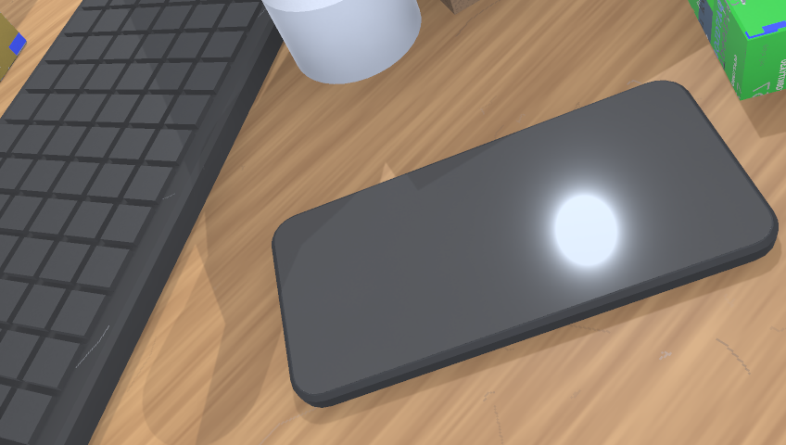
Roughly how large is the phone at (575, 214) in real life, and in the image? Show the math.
True size: about 15.3 cm
Edges: (281, 316), (736, 159)
Apparent size = sqrt((736 - 281)^2 + (316 - 159)^2) = 481 px
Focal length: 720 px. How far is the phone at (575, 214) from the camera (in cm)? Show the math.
Depth = focal length * true size / apparent size = 720 * 15.3 / 481 = 22.9 cm
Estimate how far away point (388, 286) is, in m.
0.234
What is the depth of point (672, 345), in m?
0.205
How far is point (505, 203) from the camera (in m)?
0.239
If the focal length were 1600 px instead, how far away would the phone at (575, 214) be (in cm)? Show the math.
Depth = focal length * true size / apparent size = 1600 * 15.3 / 481 = 50.9 cm
